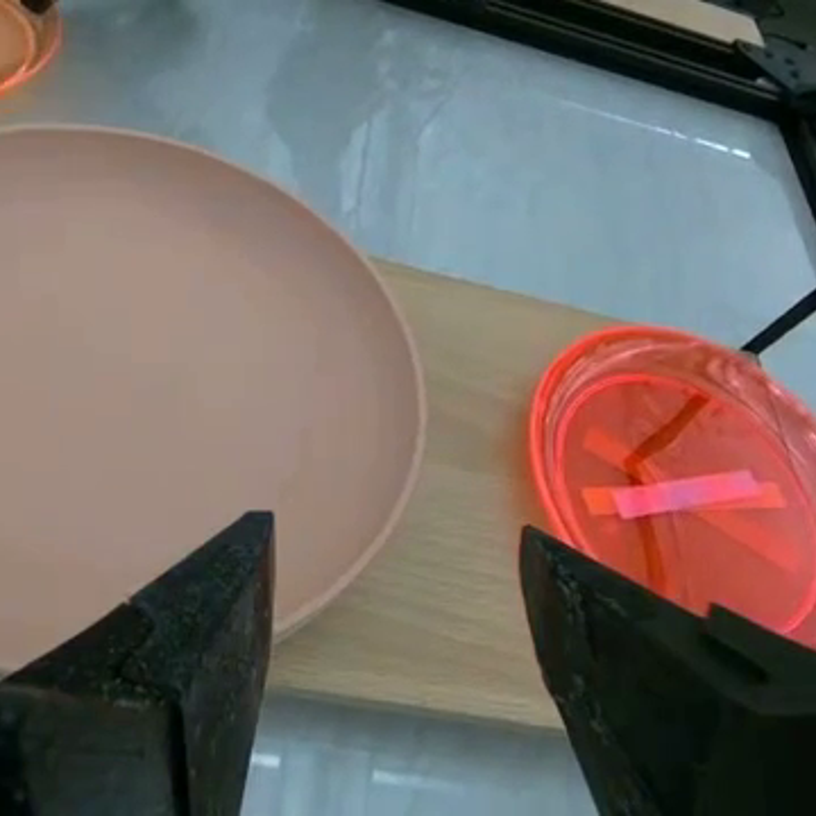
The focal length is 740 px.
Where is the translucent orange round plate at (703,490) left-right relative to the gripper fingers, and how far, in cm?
Around 15.1 cm right.
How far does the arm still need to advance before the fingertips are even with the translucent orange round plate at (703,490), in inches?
About 7.0 in, forward only.
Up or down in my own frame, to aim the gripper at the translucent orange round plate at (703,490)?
Go down.
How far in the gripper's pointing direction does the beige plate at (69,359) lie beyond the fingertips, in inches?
5.2 in.
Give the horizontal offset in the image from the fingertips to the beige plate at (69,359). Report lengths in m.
Close to 0.089 m left.
